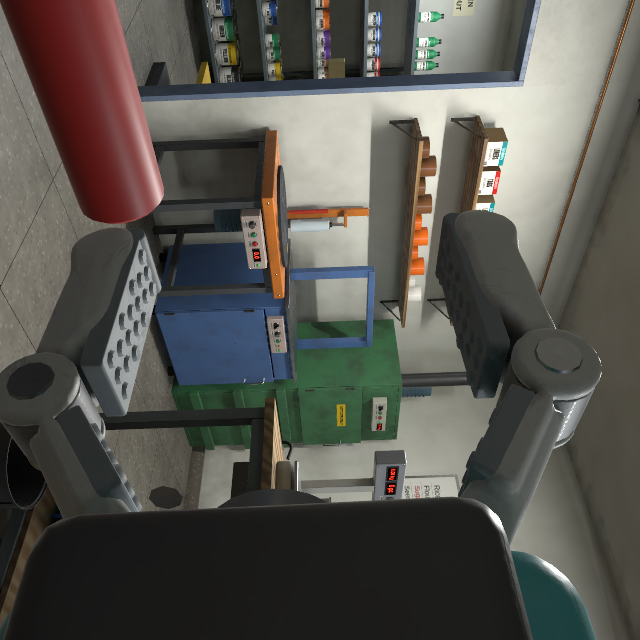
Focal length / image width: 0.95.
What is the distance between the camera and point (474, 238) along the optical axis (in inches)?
4.33

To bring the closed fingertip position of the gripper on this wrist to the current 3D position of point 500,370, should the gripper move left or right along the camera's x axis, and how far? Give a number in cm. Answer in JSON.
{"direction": "right", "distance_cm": 3.4}

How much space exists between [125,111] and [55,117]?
15mm

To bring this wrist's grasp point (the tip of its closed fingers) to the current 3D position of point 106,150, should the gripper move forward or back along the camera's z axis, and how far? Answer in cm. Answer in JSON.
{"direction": "forward", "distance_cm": 2.0}

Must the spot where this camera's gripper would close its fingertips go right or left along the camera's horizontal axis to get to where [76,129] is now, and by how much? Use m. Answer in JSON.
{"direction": "left", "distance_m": 0.049}

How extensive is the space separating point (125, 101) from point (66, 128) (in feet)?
0.047

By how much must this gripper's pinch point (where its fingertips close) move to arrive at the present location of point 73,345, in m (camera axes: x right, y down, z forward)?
(-0.034, 0.015, -0.023)

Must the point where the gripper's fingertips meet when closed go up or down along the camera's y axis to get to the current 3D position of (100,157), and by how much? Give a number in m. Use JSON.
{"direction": "up", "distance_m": 0.027}

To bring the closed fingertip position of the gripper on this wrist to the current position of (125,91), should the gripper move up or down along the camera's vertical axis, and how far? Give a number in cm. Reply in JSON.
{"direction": "up", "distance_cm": 4.0}

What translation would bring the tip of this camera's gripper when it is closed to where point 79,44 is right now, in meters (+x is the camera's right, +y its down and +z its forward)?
(-0.044, -0.045, 0.003)

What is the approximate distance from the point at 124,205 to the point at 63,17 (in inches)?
1.75

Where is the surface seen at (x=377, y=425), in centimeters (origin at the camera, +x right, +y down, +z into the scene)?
(39.4, 72.3, 418.8)

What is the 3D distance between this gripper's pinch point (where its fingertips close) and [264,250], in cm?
293.3

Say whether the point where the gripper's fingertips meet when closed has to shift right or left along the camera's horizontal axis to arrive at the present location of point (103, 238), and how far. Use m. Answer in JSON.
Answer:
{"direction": "left", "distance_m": 0.036}

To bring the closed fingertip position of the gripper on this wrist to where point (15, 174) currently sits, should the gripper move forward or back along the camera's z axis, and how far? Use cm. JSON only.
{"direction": "forward", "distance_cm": 193.3}

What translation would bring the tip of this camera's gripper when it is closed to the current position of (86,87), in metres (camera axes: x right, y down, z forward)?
(-0.045, -0.038, 0.009)

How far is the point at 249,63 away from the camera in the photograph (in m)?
5.550

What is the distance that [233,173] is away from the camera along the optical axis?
349.2 centimetres

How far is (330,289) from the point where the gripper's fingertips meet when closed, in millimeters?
4060

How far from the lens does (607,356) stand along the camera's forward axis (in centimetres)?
370.7
